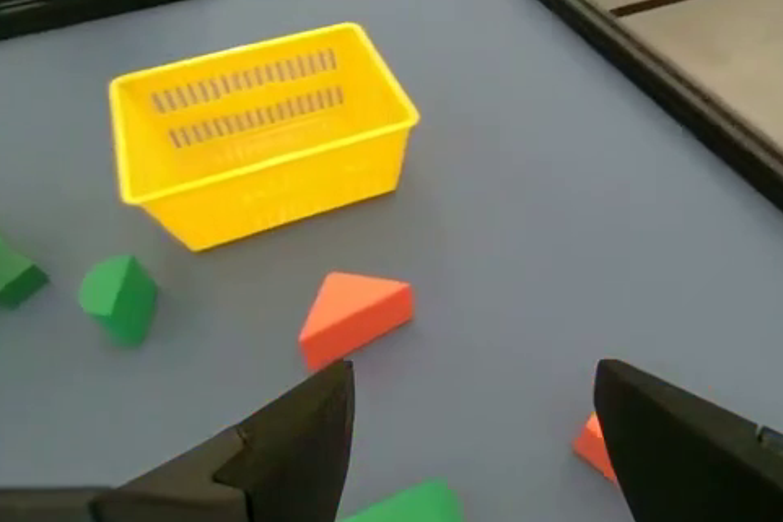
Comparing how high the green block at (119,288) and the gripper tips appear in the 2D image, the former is higher.
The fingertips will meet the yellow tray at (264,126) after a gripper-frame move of 11.6 centimeters left, 3.6 centimeters up and 26.9 centimeters forward.
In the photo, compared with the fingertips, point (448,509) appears lower.
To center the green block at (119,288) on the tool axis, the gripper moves 15.4 centimeters left and 3.0 centimeters down.
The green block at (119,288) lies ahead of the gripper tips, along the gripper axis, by 13.7 centimeters.
